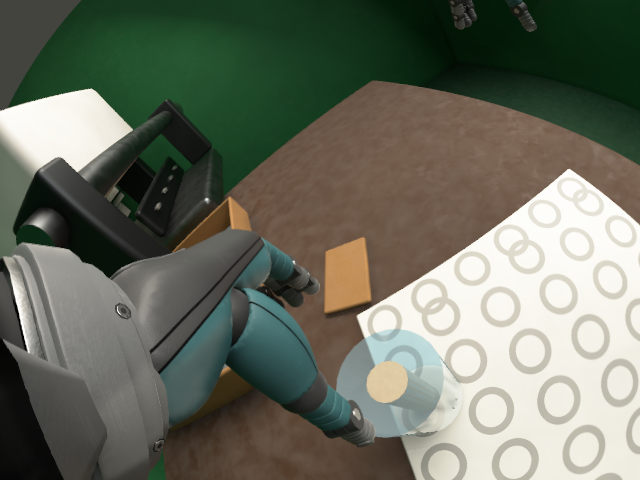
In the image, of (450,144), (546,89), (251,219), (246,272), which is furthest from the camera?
(546,89)

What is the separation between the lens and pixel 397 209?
59.3cm

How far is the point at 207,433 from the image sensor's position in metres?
0.487

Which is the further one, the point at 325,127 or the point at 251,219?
the point at 325,127

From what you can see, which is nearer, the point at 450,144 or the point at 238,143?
the point at 450,144

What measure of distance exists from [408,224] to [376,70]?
2.295 meters

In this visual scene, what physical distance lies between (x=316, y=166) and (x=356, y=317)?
0.590 meters

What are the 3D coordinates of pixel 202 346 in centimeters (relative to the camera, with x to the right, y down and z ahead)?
(-2.9, 2.6, 6.0)

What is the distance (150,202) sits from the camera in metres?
1.036

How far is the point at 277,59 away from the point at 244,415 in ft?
7.693

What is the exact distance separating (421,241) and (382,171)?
27.1 centimetres

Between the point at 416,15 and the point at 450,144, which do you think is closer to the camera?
the point at 450,144

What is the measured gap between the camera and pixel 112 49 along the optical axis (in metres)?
1.368

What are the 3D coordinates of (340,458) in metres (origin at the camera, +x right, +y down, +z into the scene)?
(0.032, 0.339, 0.335)

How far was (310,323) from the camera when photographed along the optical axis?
538mm

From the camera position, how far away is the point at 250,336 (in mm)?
82

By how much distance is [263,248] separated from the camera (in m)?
0.130

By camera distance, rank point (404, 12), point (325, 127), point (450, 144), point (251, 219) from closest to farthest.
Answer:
1. point (450, 144)
2. point (251, 219)
3. point (325, 127)
4. point (404, 12)

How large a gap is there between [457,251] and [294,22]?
2.276 metres

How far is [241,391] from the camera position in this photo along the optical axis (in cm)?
49.4

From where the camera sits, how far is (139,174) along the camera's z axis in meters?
1.655

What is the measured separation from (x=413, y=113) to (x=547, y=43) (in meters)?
1.837

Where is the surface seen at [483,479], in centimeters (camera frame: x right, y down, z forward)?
(20.5, 30.0, 20.9)
